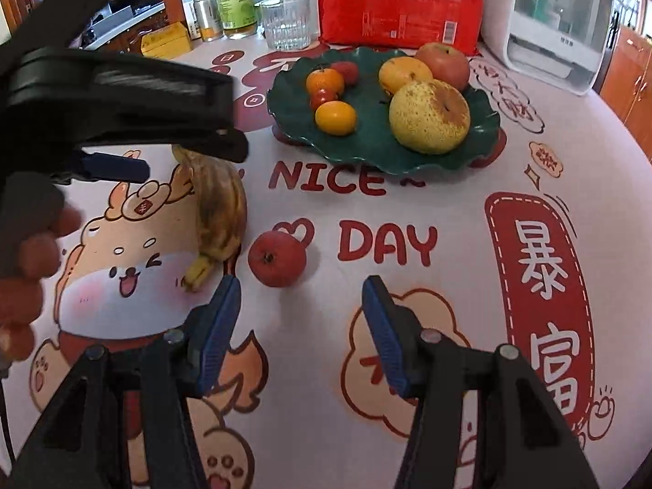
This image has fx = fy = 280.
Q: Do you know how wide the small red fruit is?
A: Approximately 32 millimeters
